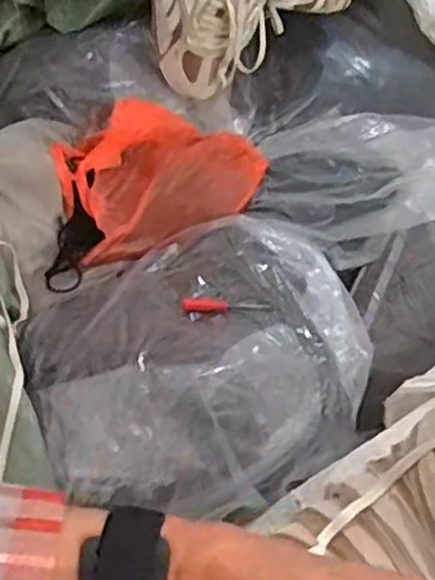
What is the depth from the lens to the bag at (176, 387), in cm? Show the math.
Edges: (21, 354), (373, 354)
Physical size across the line of sight ~ 37.3 cm
Size in the image = 373 - 21 = 352 px
Focal length ~ 700 px
Distance from the camera = focal length * physical size / size in the image = 700 * 37.3 / 352 = 74.2 cm
